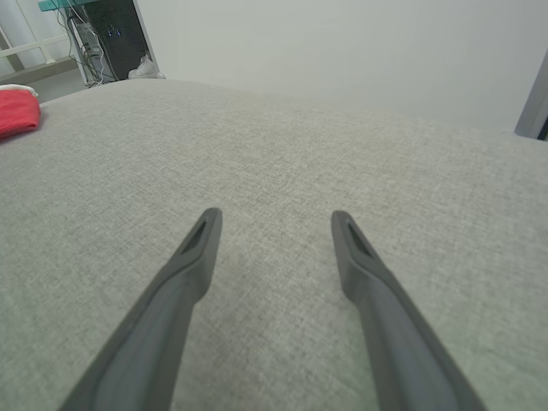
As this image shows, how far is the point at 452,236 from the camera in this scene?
115 mm

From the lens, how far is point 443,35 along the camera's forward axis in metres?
0.40

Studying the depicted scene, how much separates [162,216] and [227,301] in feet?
0.21

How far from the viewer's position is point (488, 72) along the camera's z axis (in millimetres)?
383

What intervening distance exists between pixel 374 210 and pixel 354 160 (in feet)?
0.16

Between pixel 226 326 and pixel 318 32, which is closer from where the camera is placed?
pixel 226 326

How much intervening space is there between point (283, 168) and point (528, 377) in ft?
0.45

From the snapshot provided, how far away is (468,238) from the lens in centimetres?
11.4

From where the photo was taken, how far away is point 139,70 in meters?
1.63

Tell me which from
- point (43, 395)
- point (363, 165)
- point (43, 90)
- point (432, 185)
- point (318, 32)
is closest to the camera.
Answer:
point (43, 395)

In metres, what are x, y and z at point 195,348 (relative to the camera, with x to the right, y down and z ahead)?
(-0.025, 0.046, 0.091)

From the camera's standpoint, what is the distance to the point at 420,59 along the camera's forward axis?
16.90 inches

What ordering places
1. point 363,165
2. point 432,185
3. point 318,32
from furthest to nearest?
point 318,32 > point 363,165 > point 432,185

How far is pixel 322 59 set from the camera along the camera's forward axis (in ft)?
1.75

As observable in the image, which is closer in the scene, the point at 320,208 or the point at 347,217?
the point at 347,217

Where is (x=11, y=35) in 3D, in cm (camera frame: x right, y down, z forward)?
(-183.7, -118.8, 186.5)

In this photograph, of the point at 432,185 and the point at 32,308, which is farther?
the point at 432,185

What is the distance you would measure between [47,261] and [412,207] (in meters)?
0.17

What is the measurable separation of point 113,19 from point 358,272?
77.98 inches

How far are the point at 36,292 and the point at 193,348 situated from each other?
0.254ft

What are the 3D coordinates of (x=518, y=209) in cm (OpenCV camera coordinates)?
(11.4, 0.2, 12.4)

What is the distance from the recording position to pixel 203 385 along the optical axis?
8.2 cm

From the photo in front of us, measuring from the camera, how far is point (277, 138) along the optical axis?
20.6 centimetres
